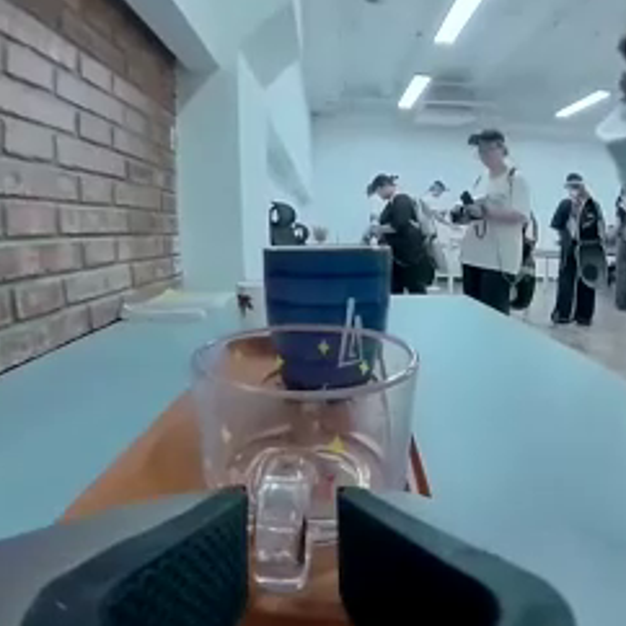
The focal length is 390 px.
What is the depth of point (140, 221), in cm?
86.1
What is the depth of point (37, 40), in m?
0.469
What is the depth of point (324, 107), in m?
4.464
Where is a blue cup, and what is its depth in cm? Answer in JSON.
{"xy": [314, 288], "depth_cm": 19.6}
